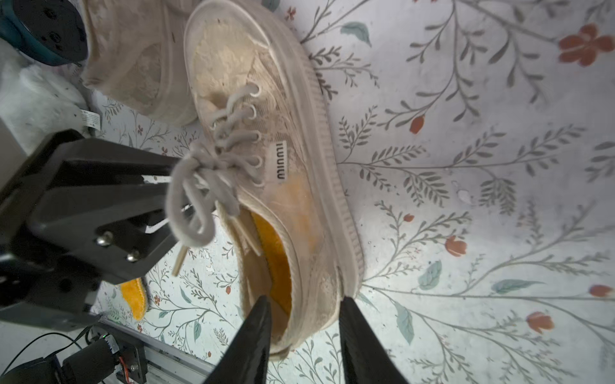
1. From the camera's point of view, is point (231, 231) more than 0.081 m away?
yes
2. Which is at a greater distance from the camera, point (164, 19) or point (304, 121)? Reply in plain English.
Point (164, 19) lies farther out.
3. Distance of point (423, 44) from the lens? In meters, please. Reply in plain English.
Maybe 0.140 m.
